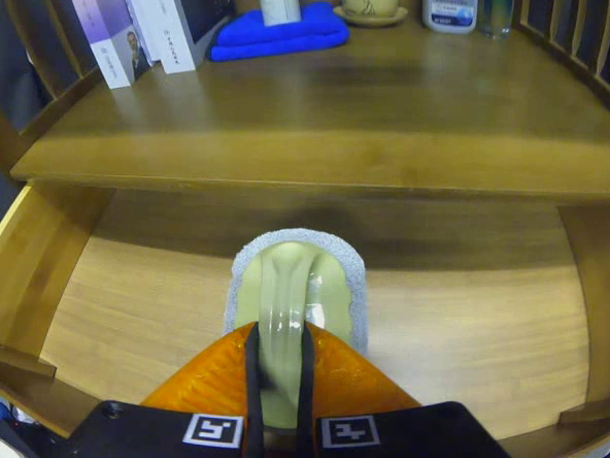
Operator: The countertop at (342, 108) — depth (mm)? Just the number.
Robot: 213
Operator: The folded blue cloth at (280, 33) — depth (mm)? Just the number.
Robot: 267
Operator: The wooden drawer at (33, 272) — depth (mm)? Just the number.
Robot: 227
Operator: The surface at (411, 77) — depth (mm)? Just the number.
Robot: 234
Operator: The surface at (415, 368) — depth (mm)? Just the number.
Robot: 216
Operator: The surface at (460, 151) — depth (mm)? Just the number.
Robot: 177
